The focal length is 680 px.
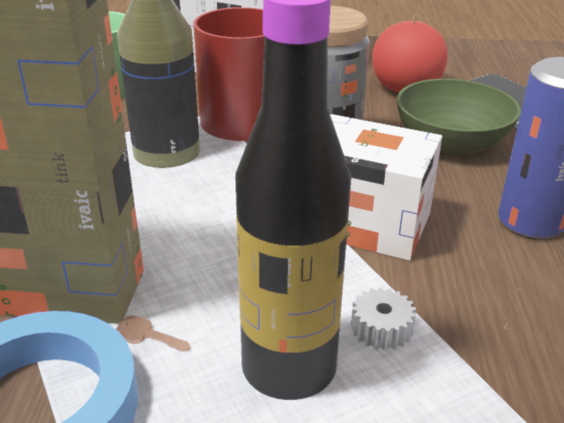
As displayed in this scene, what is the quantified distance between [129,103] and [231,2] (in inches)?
8.22

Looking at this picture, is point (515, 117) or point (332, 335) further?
point (515, 117)

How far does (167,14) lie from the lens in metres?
0.56

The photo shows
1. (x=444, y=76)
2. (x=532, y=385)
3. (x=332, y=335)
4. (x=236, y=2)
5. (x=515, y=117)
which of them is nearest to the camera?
(x=332, y=335)

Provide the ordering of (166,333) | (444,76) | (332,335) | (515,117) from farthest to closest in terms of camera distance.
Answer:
(444,76) → (515,117) → (166,333) → (332,335)

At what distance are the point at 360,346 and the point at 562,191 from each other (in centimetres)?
20.2

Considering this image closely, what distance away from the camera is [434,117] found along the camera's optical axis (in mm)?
698

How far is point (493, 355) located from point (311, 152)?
20.6 cm

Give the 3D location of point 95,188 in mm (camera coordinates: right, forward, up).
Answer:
(-108, 395, 14)

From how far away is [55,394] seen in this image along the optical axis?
16.04 inches

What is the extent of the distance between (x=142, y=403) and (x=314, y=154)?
0.19m

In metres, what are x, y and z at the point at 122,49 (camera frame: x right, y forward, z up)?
(-0.134, 0.574, 0.136)

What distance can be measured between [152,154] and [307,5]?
357 millimetres

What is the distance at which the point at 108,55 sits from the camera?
0.40 m

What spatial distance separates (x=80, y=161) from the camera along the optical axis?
386 millimetres

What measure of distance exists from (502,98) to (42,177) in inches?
18.10

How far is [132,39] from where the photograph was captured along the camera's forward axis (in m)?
0.56

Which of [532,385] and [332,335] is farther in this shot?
[532,385]

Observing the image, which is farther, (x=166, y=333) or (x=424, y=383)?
(x=166, y=333)

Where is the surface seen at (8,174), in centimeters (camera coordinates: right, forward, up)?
(-15.9, 39.6, 2.2)

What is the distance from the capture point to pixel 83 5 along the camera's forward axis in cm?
35.5

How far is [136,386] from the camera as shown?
15.76 inches

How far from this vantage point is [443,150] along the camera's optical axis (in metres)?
0.63
